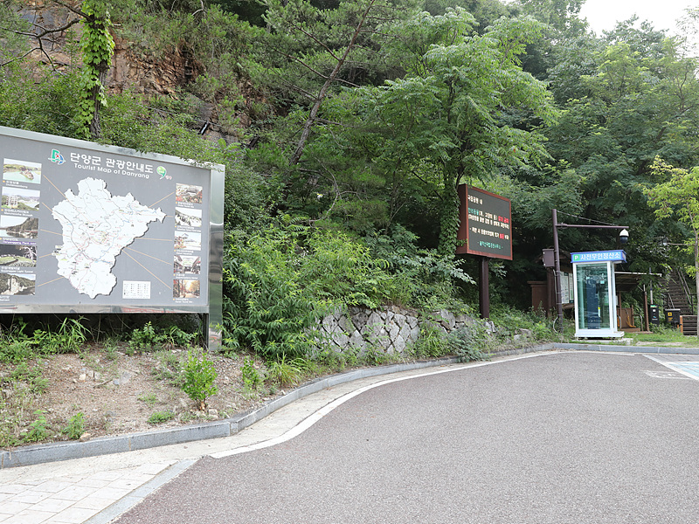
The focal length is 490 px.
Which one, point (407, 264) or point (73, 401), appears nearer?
point (73, 401)

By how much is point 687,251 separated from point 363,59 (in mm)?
16231

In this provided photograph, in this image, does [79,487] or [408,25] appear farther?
[408,25]

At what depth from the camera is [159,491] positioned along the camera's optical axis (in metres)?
3.87

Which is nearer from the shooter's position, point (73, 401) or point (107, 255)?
point (73, 401)

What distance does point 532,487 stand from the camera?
3.96 metres

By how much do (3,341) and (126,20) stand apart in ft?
30.5

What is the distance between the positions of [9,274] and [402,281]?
8.41 m

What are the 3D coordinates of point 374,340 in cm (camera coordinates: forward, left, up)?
(1103, -57, -176)

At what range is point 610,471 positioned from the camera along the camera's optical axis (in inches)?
171

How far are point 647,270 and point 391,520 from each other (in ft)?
79.1

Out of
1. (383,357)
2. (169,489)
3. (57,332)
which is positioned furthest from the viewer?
(383,357)

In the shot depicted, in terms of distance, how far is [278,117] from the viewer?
52.9ft

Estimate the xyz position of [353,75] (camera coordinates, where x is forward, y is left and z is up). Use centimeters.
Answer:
(1716, -15, 651)

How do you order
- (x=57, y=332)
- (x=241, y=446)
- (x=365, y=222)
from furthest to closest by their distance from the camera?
(x=365, y=222), (x=57, y=332), (x=241, y=446)

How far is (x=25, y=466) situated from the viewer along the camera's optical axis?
4.55 meters

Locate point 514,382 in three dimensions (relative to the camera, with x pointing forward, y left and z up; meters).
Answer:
(9.15, -3.10, -2.28)

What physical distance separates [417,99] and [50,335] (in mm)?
10490

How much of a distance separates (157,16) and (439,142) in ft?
31.9

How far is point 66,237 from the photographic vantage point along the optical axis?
6808mm

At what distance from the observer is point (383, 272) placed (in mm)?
11886

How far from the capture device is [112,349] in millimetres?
6998

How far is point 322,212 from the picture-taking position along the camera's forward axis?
14.2 m
